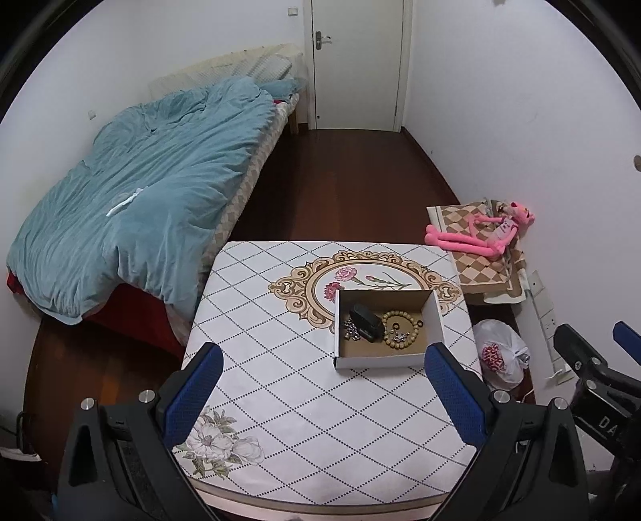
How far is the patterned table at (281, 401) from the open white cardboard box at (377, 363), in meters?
0.171 meters
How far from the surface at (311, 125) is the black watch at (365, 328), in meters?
2.315 meters
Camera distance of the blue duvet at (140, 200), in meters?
0.434 meters
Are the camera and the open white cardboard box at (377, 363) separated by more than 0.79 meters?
no
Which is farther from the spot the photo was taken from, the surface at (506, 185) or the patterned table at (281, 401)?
the surface at (506, 185)
